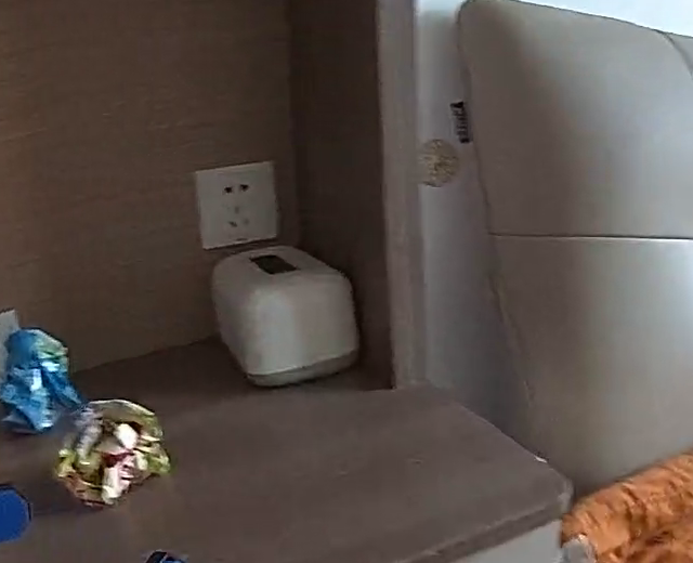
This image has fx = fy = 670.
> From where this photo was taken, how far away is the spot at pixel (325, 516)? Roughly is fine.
About 0.40 metres
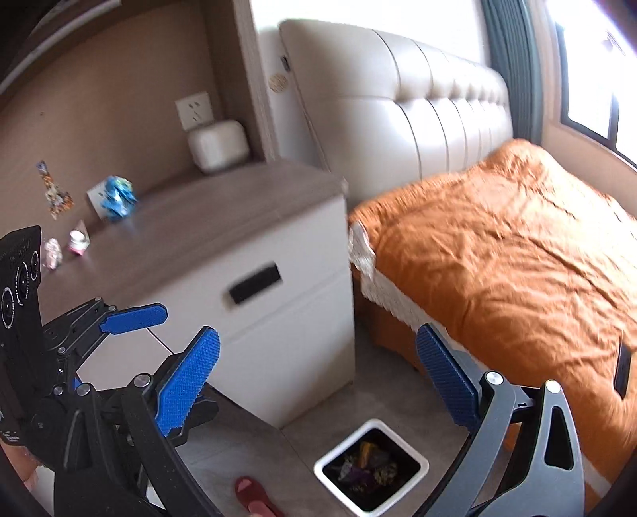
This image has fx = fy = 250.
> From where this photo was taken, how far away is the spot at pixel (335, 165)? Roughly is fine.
About 0.61 metres
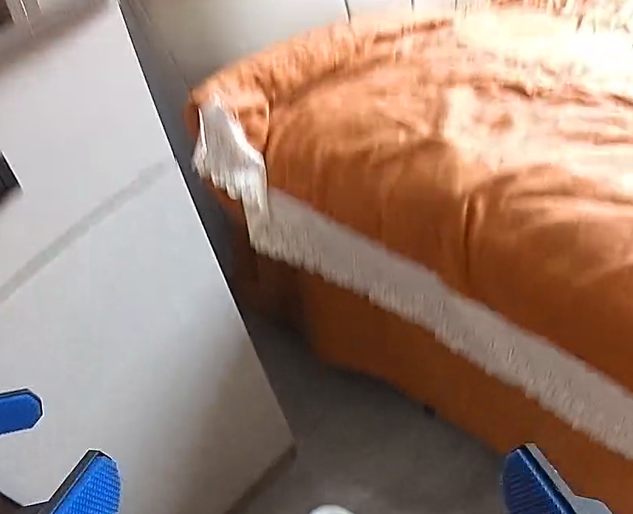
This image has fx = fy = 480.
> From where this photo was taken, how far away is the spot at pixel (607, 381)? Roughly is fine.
About 0.39 metres
